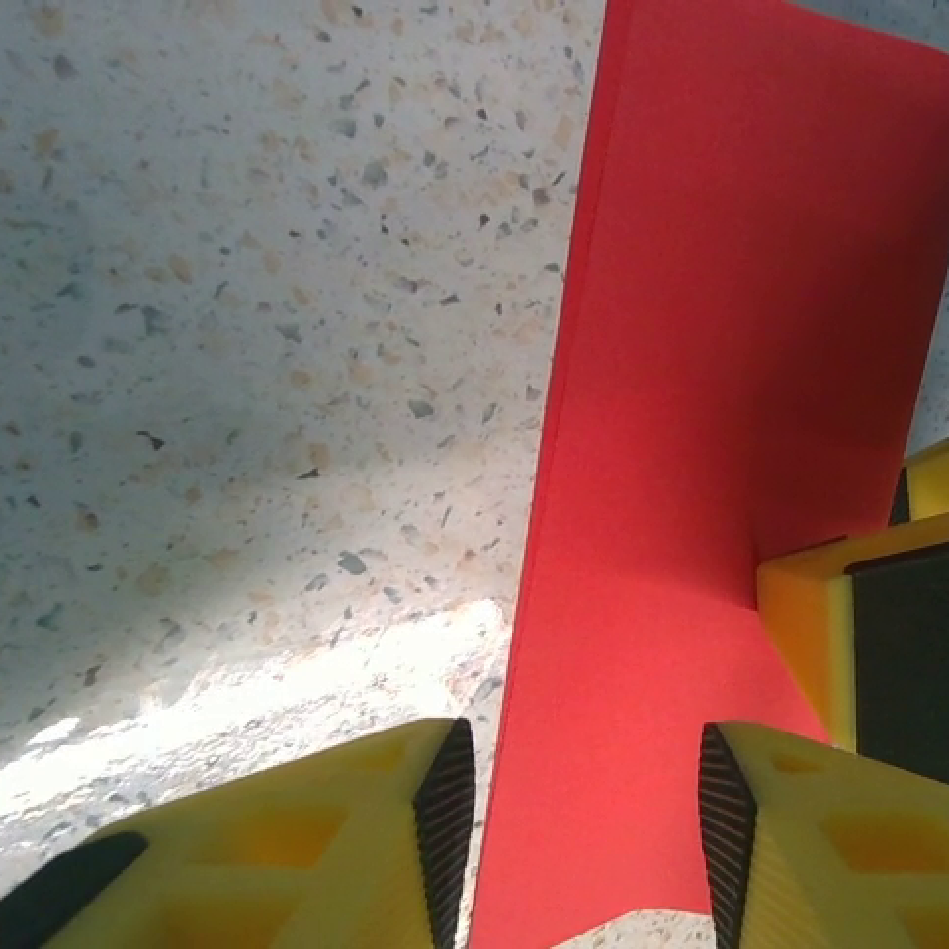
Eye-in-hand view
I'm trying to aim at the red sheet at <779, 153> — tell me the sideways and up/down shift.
Needs 1.4 inches to the right and 2.4 inches up to point at the red sheet.

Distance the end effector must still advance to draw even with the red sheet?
3.7 inches more.

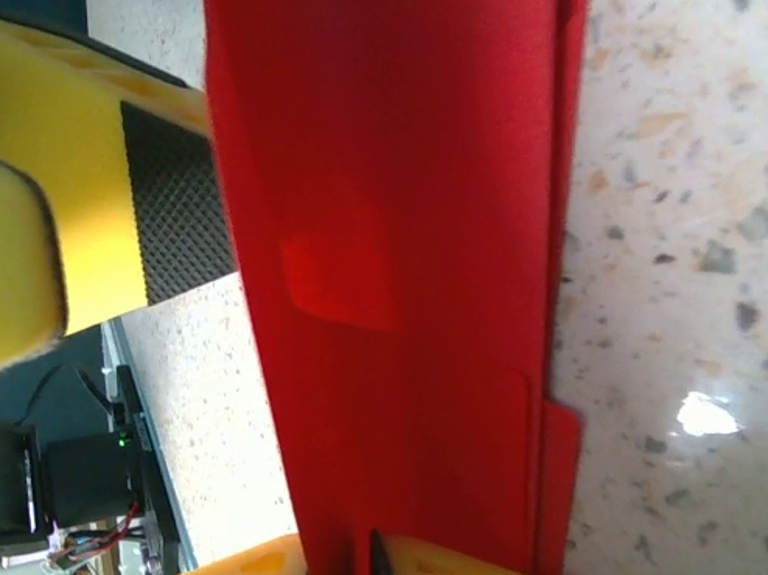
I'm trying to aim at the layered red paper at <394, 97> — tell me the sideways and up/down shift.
Needs 0.2 inches to the right and 2.6 inches up to point at the layered red paper.

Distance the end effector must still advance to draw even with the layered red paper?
0.6 inches more.

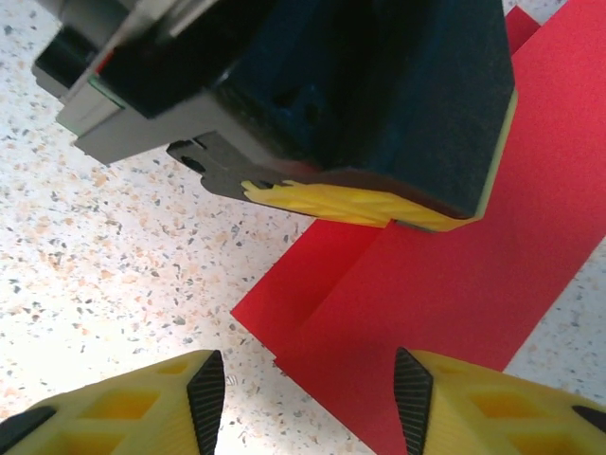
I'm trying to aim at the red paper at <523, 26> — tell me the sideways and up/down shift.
Needs 4.0 inches to the right and 3.2 inches up to point at the red paper at <523, 26>.

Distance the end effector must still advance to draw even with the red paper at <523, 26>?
5.1 inches more.

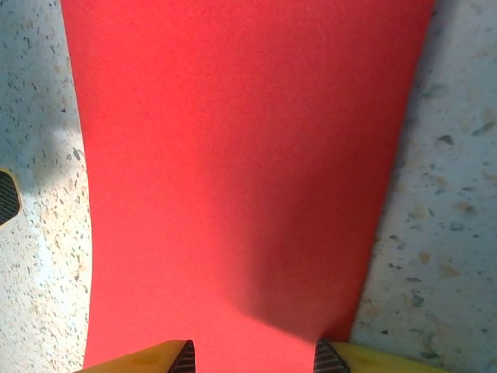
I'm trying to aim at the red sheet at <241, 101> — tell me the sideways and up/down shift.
Needs 0.2 inches to the left and 2.3 inches up to point at the red sheet.

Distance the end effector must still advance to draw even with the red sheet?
0.8 inches more.

